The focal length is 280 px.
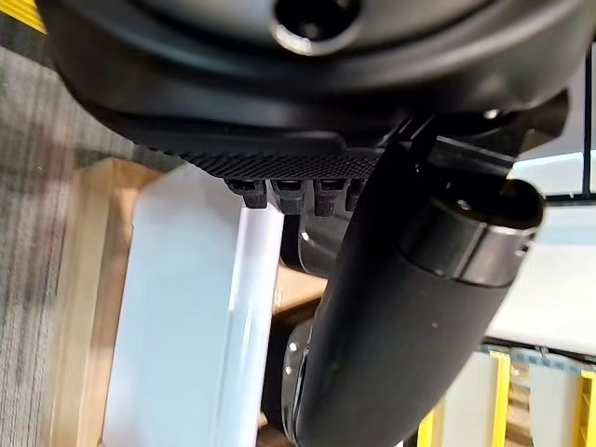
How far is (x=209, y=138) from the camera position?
0.063 metres

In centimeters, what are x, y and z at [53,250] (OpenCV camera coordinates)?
(-42.4, 2.7, 46.2)

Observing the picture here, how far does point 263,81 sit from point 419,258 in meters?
0.048

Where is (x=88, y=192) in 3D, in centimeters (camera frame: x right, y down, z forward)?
(-35.0, -6.6, 44.3)

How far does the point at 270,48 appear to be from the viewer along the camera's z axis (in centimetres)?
4.5

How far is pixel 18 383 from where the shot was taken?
43.1cm

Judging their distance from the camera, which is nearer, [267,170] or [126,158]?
[267,170]

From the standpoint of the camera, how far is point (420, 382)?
80 mm

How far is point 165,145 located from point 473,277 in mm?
76

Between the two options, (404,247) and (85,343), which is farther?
(85,343)

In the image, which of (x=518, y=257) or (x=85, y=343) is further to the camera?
(x=85, y=343)

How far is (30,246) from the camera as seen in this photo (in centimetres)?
44.1

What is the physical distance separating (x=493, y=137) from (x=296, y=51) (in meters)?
0.043

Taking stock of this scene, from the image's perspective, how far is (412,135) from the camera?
0.063m

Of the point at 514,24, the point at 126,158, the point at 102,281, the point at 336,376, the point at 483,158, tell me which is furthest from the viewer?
the point at 126,158

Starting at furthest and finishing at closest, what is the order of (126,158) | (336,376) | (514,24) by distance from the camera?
(126,158), (336,376), (514,24)

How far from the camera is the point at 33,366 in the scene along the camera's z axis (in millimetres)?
445

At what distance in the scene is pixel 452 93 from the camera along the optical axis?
48 mm

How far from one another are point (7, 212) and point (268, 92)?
0.584 m

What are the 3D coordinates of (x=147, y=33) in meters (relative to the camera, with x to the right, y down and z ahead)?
(-0.026, -0.031, 0.044)

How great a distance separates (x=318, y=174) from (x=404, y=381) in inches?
2.66

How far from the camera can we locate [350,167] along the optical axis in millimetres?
88

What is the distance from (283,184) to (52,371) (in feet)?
1.918
